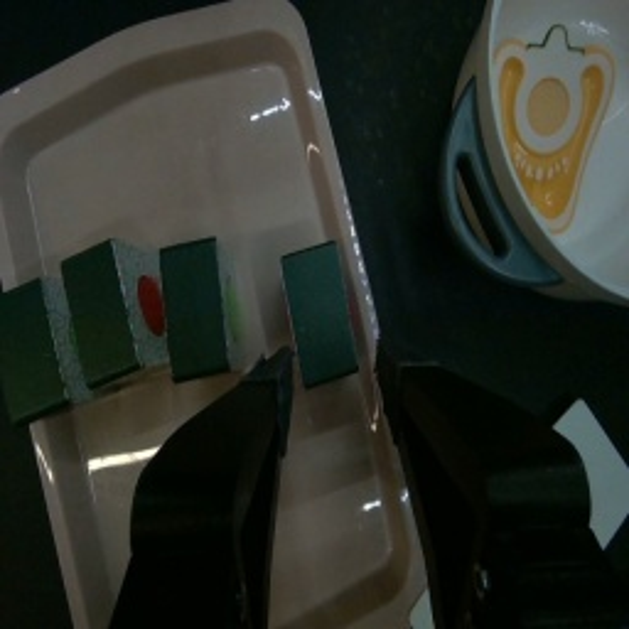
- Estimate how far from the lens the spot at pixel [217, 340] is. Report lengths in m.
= 0.146
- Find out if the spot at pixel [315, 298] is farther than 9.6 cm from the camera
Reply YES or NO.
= YES
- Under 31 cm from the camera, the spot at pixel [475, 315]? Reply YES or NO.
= YES
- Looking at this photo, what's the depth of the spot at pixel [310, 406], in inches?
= 7.2
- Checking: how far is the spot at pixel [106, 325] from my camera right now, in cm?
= 13.6
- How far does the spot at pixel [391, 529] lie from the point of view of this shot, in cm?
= 18.0
